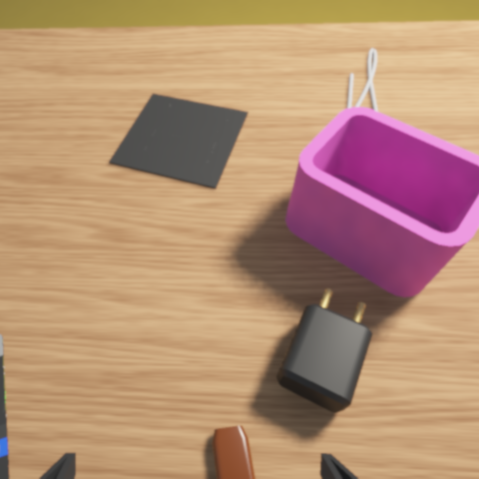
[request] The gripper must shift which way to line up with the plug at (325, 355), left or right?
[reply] right
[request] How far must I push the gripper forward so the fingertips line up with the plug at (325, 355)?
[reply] approx. 4.8 centimeters
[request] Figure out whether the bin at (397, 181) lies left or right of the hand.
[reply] right
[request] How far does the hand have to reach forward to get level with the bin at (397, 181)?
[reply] approx. 12.3 centimeters
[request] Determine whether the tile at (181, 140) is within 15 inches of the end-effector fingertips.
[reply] yes
